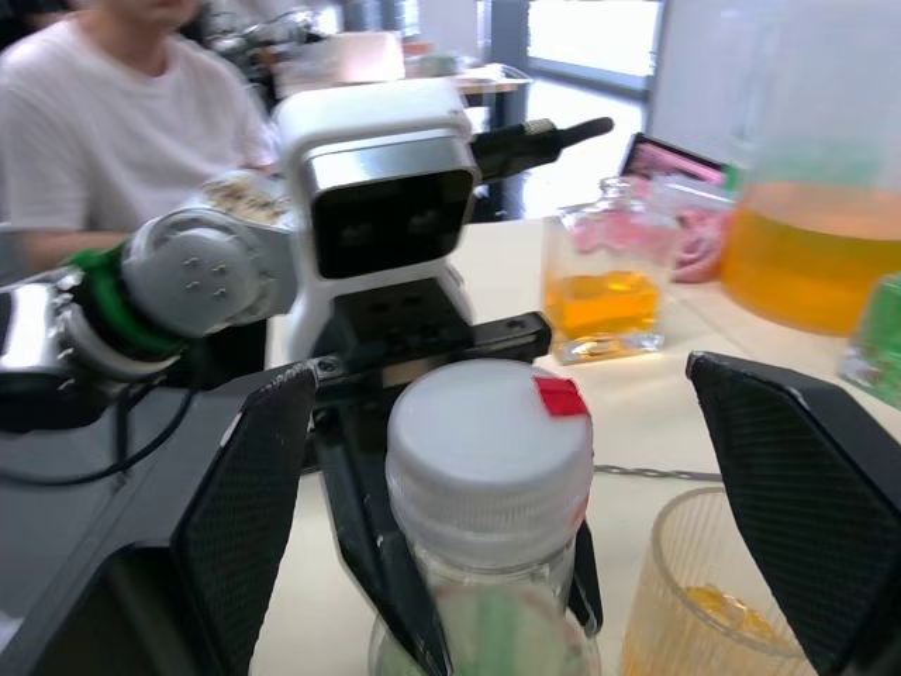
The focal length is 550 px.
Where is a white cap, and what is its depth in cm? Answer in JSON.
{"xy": [489, 472], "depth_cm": 8.2}
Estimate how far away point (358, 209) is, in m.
0.124
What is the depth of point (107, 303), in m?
0.240
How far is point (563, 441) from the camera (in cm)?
8.9
